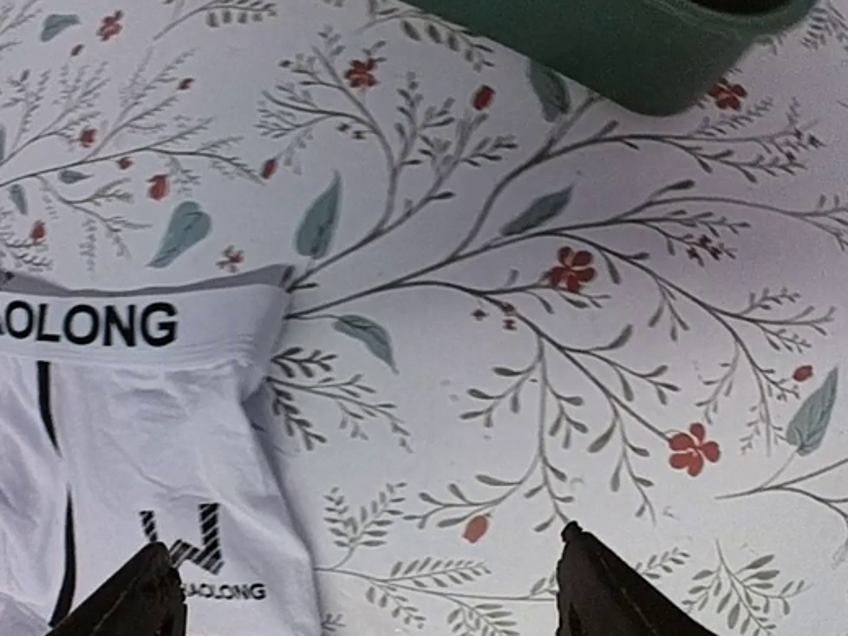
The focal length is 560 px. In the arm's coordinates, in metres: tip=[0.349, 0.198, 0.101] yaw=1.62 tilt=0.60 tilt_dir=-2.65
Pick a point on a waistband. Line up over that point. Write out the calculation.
Waistband: at (183, 326)
Where the gripper would land: (444, 463)
Offset right in the image ≈ -0.101 m
Offset up in the image ≈ 0.050 m
Image right, in the arm's axes = (cos(yaw), sin(yaw)) = (cos(1.62), sin(1.62)) = (-0.049, 0.999)
Image up, in the arm's axes = (-sin(yaw), cos(yaw)) = (-0.999, -0.049)
Move = offset right × image right + offset up × image up = -0.101 × (-0.049, 0.999) + 0.050 × (-0.999, -0.049) = (-0.045, -0.103) m
Target = tip + move = (0.349, 0.198) + (-0.045, -0.103) = (0.304, 0.095) m
Length of the move = √((-0.045)² + (-0.103)²) = 0.112 m
Lined up before moving (within 0.02 m)? 0.112 ≥ 0.02, so no
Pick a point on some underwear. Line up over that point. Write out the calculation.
Underwear: at (49, 436)
Where the gripper would land: (444, 463)
Offset right in the image ≈ -0.184 m
Offset up in the image ≈ -0.002 m
Image right, in the arm's axes = (cos(yaw), sin(yaw)) = (cos(1.62), sin(1.62)) = (-0.049, 0.999)
Image up, in the arm's axes = (-sin(yaw), cos(yaw)) = (-0.999, -0.049)
Move = offset right × image right + offset up × image up = -0.184 × (-0.049, 0.999) + (-0.002) × (-0.999, -0.049) = (0.011, -0.184) m
Target = tip + move = (0.349, 0.198) + (0.011, -0.184) = (0.360, 0.014) m
Length of the move = √(0.011² + (-0.184)²) = 0.184 m
Lined up before moving (within 0.02 m)? 0.184 ≥ 0.02, so no
